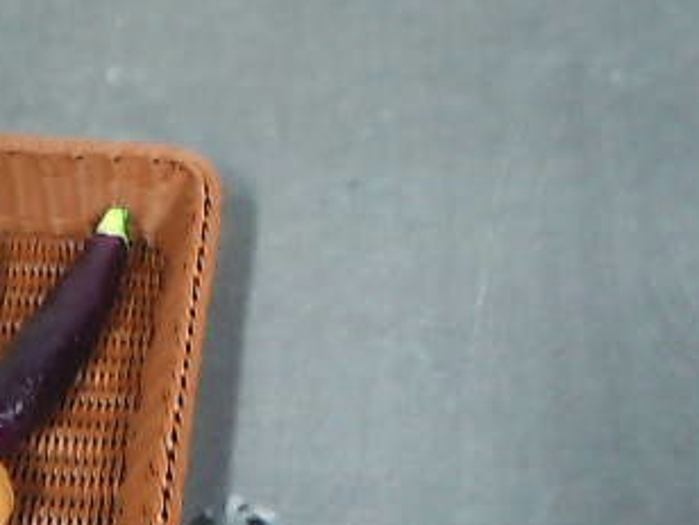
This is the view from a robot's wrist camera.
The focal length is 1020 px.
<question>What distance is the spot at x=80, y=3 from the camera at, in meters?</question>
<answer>0.746 meters</answer>
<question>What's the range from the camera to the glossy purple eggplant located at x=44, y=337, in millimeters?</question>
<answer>514 millimeters</answer>
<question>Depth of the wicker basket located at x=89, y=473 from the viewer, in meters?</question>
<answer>0.513 meters</answer>
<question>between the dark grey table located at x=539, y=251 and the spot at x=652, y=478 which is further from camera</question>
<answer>The dark grey table located at x=539, y=251</answer>
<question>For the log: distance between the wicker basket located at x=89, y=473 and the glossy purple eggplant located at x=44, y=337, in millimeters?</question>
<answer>75 millimeters</answer>
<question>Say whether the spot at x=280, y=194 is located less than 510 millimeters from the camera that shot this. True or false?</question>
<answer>False</answer>
